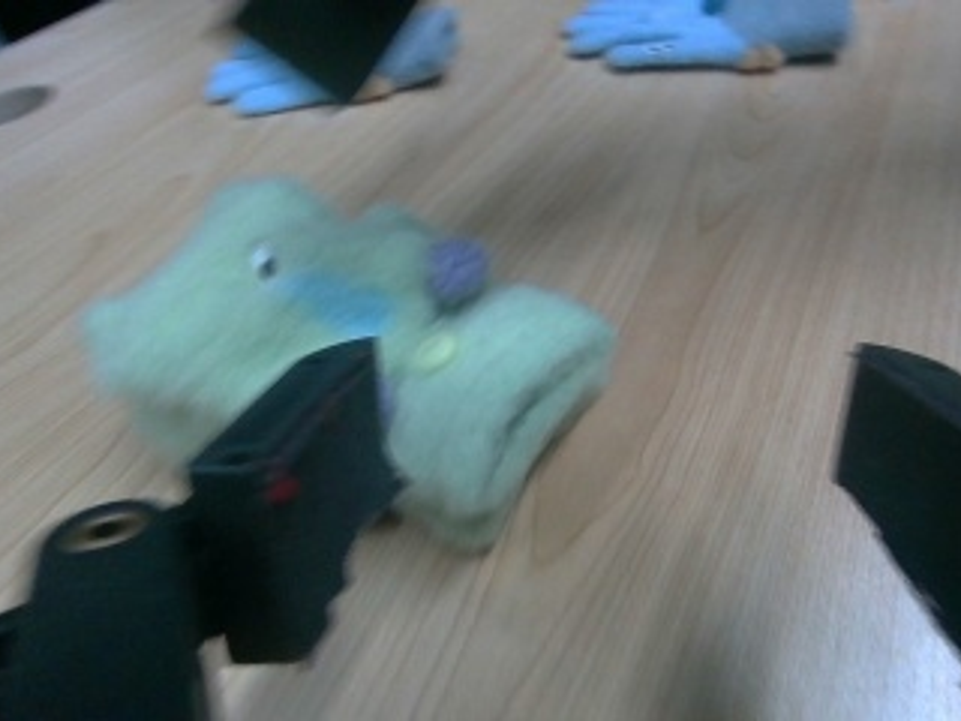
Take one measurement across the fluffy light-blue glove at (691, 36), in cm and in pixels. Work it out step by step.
Actual span: about 12.8 cm
Endpoints: (569, 36), (845, 36)
Span in pixels = 845 - 569 = 276 px
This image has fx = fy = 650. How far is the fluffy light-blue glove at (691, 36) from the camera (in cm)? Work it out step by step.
Distance = focal length * actual span / span in pixels = 650 * 12.8 / 276 = 30.1 cm
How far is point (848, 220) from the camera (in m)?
0.218
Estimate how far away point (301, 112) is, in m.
0.313
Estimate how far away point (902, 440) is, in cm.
8.2
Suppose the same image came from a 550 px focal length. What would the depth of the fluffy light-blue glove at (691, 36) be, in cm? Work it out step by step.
Distance = focal length * actual span / span in pixels = 550 * 12.8 / 276 = 25.5 cm
